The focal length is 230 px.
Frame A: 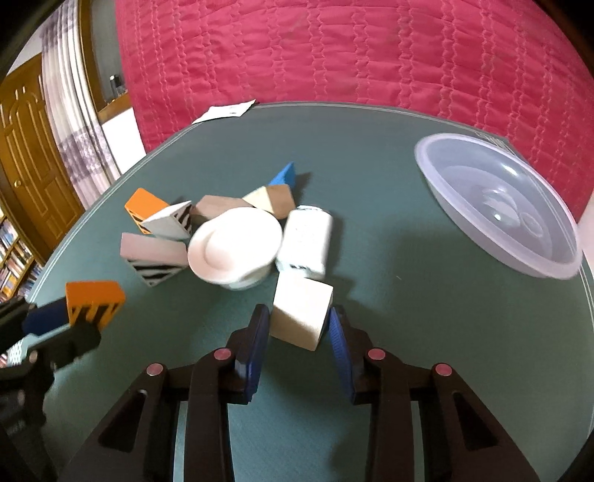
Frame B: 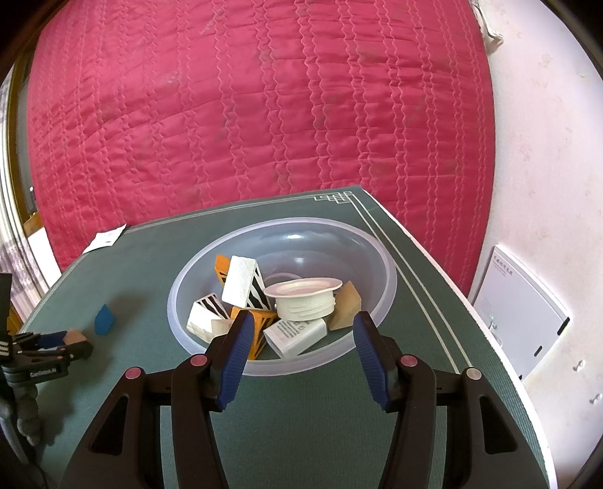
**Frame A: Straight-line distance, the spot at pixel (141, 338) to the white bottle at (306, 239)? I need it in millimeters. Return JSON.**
{"value_mm": 139}

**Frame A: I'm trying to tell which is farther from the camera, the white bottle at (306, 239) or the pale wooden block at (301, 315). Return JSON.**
{"value": "white bottle"}

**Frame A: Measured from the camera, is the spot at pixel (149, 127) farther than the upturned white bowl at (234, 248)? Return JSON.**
{"value": true}

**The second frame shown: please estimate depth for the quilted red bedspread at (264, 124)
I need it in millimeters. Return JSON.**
{"value_mm": 455}

